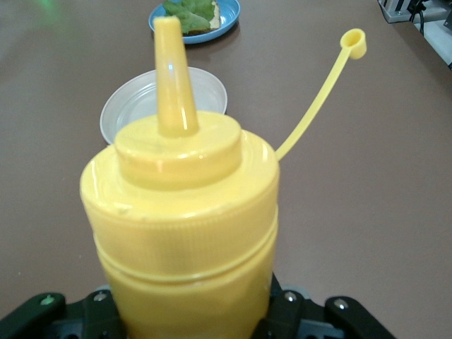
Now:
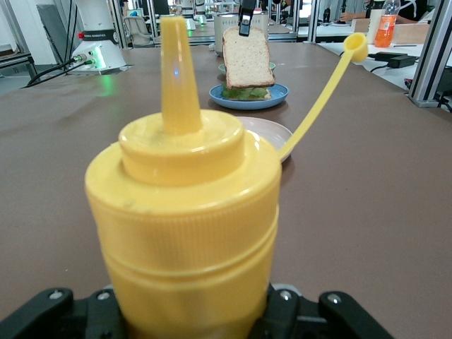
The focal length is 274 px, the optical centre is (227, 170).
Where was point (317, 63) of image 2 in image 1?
out of view
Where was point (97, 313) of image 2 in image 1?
on the gripper
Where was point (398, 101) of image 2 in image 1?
[366, 14]
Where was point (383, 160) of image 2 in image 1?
[318, 118]
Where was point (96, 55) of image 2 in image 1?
out of view
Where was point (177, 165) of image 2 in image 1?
moved
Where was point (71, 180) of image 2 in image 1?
[12, 167]
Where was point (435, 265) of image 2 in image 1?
[320, 249]
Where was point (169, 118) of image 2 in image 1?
moved
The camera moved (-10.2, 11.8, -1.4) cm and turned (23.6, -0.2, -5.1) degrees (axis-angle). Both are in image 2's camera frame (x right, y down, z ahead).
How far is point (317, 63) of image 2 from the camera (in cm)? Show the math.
Same point in image 1: out of view, so can't triangulate
Estimated depth ≈ 108.5 cm
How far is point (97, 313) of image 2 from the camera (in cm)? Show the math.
Same point in image 1: it moves with the camera, so can't triangulate
Estimated depth ≈ 9.9 cm
